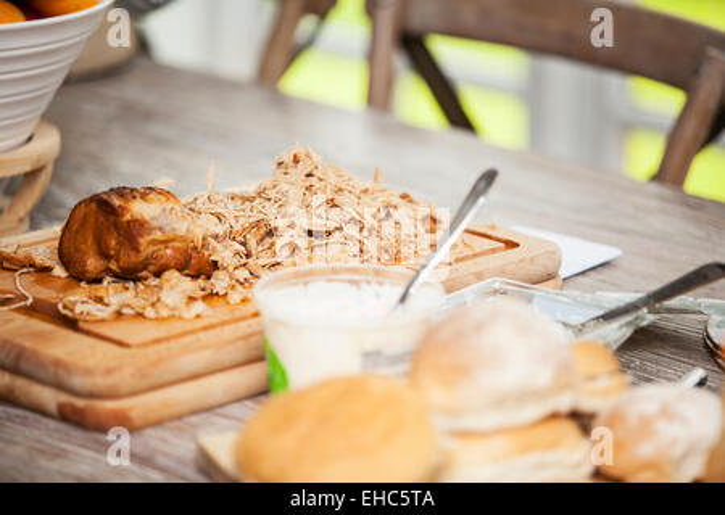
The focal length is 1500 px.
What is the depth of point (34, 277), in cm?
110.6
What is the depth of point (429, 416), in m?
0.791
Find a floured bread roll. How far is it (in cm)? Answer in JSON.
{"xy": [340, 435], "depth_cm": 78.1}
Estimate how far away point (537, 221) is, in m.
1.403
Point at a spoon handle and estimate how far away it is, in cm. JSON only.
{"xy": [453, 229], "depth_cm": 97.9}
